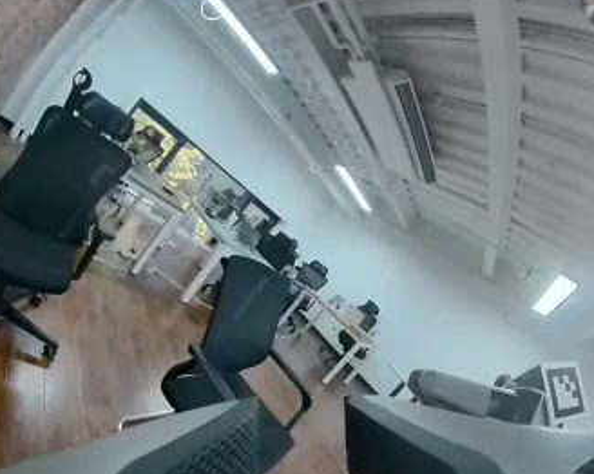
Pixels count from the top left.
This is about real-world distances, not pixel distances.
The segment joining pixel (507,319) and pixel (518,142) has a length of 9.2 feet.
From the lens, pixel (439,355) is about 11.9 feet away.
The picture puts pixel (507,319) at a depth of 11.0 feet.
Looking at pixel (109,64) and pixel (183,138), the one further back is pixel (183,138).
